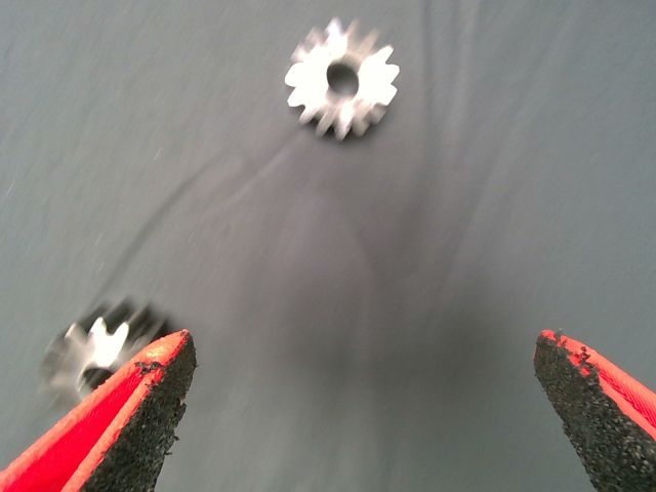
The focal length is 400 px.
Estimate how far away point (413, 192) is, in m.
0.193
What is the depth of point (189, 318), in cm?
19.6
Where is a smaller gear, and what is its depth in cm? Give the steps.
Location: (340, 76)
Edges: (294, 52), (386, 105)
Span in the image = √((386 - 294)² + (105 - 52)²) = 106 px
Real span ≈ 4.8 cm
Depth = focal length · real span / span in the image = 400 · 4.8 / 106 = 18.1 cm
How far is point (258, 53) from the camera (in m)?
0.174
